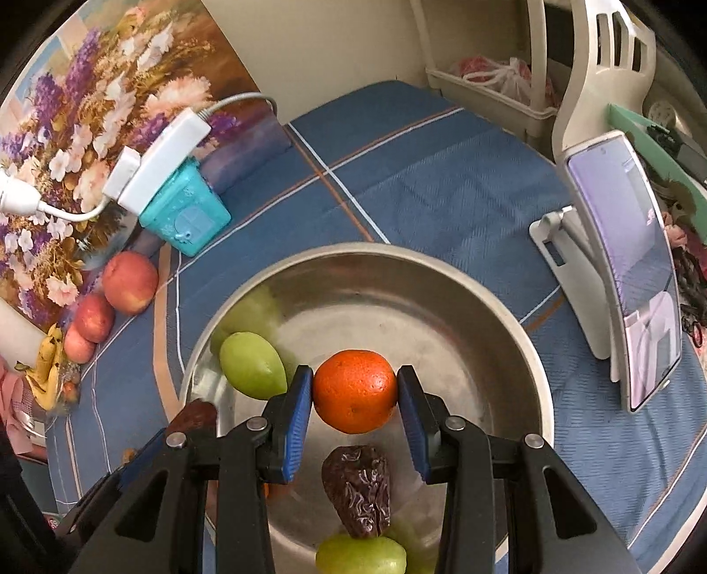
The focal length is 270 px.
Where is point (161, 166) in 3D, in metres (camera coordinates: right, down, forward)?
(-0.172, -0.124, 0.176)

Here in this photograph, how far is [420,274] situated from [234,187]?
0.867ft

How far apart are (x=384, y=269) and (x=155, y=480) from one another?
14.7 cm

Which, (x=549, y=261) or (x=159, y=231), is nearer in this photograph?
(x=549, y=261)

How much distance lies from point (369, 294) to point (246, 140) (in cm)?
24.4

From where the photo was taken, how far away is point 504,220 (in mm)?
169

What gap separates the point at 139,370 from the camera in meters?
0.218

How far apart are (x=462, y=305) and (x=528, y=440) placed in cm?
8.3

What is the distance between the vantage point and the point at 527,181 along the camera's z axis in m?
0.175

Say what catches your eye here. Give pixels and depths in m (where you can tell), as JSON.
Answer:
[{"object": "white stand", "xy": [595, 318]}, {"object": "orange", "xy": [355, 392], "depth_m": 0.103}, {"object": "brown date", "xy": [359, 490], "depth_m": 0.105}, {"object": "steel bowl", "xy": [442, 283], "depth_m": 0.138}, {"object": "green fruit", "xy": [252, 364], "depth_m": 0.152}]

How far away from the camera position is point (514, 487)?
0.056m

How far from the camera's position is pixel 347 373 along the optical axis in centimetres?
10.7

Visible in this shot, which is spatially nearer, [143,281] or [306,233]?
[306,233]

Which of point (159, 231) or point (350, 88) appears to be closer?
point (159, 231)

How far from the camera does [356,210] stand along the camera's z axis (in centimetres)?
21.1

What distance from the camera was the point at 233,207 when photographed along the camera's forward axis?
269 millimetres

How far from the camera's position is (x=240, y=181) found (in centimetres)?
29.0

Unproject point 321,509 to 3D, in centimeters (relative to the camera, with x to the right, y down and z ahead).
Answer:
(-1.9, 12.8, 13.2)
